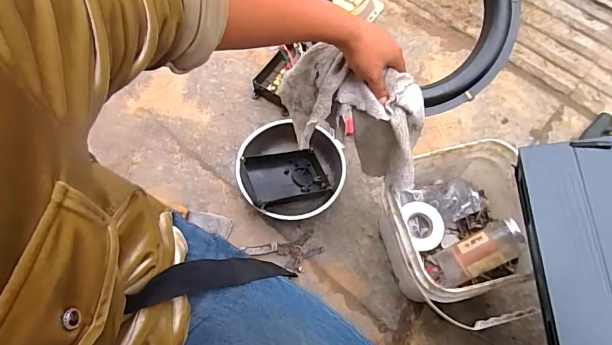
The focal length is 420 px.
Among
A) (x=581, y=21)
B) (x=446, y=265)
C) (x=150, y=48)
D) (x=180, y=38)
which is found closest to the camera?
(x=150, y=48)

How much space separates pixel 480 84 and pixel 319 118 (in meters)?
0.220

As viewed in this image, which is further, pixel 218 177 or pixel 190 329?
pixel 218 177

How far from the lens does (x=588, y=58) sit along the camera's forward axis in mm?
956

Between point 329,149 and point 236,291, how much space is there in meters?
0.418

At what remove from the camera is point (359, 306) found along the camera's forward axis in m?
0.737

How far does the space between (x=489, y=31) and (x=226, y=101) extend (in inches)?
21.36

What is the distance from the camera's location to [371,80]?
511mm

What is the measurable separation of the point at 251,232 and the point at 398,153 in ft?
1.123

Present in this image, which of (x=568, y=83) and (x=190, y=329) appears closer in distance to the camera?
(x=190, y=329)

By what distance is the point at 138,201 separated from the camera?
0.406 m

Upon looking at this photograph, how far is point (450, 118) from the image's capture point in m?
0.884

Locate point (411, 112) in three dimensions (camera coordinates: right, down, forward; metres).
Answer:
(0.136, -0.077, 0.546)

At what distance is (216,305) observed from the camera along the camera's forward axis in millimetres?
432

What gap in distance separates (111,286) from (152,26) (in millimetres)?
171

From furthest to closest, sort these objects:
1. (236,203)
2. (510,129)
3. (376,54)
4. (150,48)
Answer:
(510,129)
(236,203)
(376,54)
(150,48)

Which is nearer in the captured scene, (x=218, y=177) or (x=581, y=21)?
(x=218, y=177)

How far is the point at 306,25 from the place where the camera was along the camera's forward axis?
41.2cm

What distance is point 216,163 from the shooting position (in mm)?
844

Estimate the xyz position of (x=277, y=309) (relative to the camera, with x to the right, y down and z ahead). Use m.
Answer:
(-0.031, 0.148, 0.455)

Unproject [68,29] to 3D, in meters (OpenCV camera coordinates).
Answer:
(-0.118, -0.071, 0.203)

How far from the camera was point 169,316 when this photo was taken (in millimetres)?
409

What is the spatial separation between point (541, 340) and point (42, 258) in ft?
2.543
